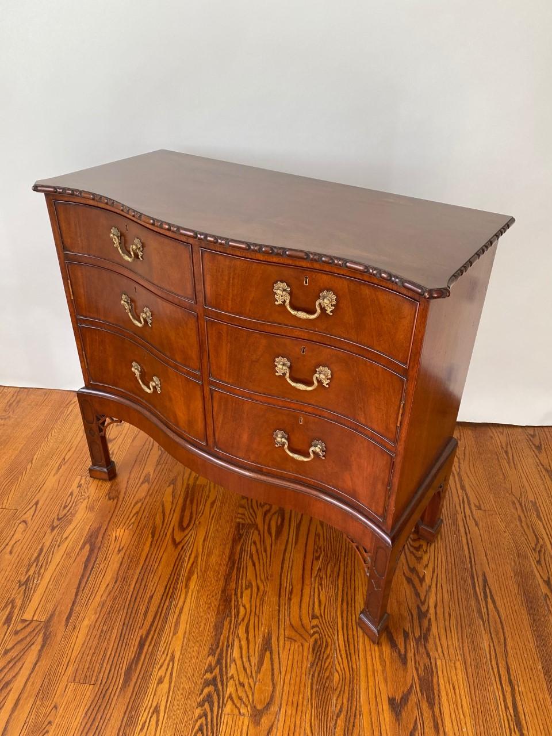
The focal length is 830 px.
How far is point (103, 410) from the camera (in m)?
2.404
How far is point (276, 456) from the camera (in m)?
2.020
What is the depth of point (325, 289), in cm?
171.4
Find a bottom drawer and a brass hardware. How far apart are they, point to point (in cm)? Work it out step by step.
Bottom drawer: pixel (302, 430), depth ≈ 194.3 cm
Brass hardware: pixel (319, 305), depth ≈ 172.8 cm
Difference across the image ≈ 27.9 cm
Depth difference = 194.3 - 172.8 = 21.5 cm
Straight-line distance = √(difference across the image² + depth difference²) = √(27.9² + 21.5²) = 35.2 cm
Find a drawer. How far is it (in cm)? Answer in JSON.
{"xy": [305, 292], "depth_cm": 174.3}
